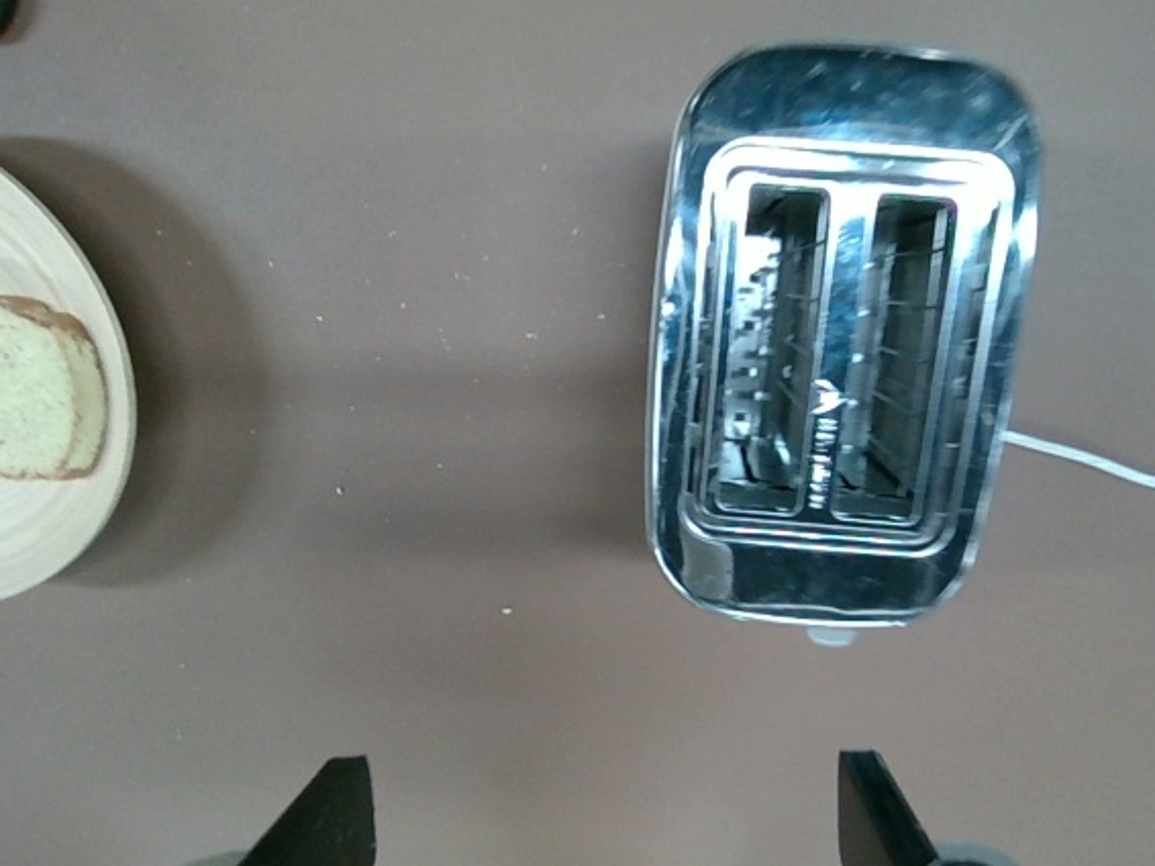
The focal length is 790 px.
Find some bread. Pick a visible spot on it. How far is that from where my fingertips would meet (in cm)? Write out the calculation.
Where the fingertips would meet: at (606, 766), depth ≈ 16.4 cm
Bread: at (52, 374), depth ≈ 50.1 cm
Ahead = object depth - fingertip depth = 50.1 - 16.4 = 33.7 cm
Right of the fingertips ≈ -37.7 cm
Down from the fingertips ≈ -12.7 cm
Straight-line distance = sqrt(ahead^2 + right^2 + down^2) = sqrt(33.7^2 + (-37.7)^2 + (-12.7)^2) = 52.1 cm
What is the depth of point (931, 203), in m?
0.325
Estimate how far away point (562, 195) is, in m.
0.493
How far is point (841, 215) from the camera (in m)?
0.319
